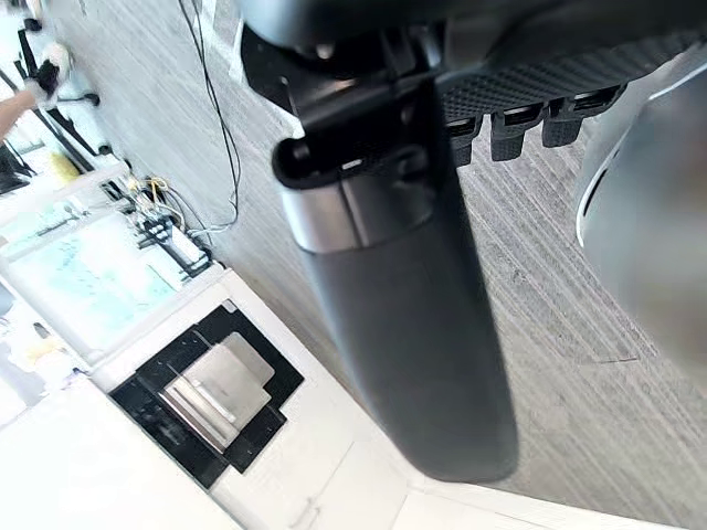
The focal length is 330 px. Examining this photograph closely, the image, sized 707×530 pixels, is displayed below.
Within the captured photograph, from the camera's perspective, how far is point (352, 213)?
0.05 metres

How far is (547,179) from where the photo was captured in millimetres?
612

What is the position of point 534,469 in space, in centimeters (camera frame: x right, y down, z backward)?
(54.0, 62.9, -104.5)

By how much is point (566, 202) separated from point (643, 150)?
57.8 cm

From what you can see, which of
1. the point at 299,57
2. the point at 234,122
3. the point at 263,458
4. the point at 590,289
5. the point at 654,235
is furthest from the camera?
the point at 263,458

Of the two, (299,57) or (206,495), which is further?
(206,495)

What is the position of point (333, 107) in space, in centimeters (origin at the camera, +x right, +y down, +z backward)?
(-0.4, -2.3, -4.8)

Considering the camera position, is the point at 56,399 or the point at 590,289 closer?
the point at 590,289

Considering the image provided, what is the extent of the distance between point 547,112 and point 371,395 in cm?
9.1

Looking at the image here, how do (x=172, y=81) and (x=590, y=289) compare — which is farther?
(x=172, y=81)

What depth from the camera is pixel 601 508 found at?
39.23 inches

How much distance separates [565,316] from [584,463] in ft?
1.69

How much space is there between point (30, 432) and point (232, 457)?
2.482 feet

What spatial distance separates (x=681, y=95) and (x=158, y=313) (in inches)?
69.85

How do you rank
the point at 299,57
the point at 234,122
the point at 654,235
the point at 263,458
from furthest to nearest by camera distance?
the point at 263,458, the point at 234,122, the point at 654,235, the point at 299,57

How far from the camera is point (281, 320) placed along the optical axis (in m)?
1.73

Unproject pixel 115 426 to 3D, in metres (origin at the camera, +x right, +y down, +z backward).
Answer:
(-0.979, 0.629, -1.322)

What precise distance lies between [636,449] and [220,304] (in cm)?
163.7

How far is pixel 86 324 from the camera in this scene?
60.39 inches

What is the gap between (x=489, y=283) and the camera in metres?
0.78

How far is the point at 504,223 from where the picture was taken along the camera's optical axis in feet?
2.27

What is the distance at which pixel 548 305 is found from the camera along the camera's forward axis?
29.33 inches

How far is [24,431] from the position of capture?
1.23 meters
